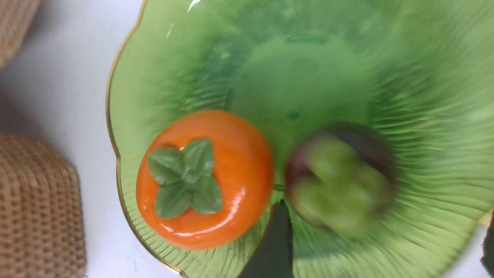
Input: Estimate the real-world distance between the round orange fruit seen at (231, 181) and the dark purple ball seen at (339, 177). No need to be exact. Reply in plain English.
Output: Close to 61 mm.
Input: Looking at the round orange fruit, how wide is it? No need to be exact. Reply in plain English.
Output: About 77 mm across.
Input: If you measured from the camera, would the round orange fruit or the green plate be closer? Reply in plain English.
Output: The round orange fruit, it seems.
